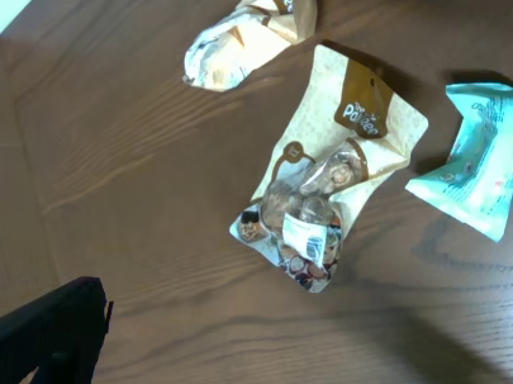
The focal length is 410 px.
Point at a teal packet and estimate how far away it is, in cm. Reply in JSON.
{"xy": [468, 188], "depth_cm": 31.8}
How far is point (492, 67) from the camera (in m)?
0.349
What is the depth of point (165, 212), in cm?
54.2
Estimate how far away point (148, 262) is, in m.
0.560
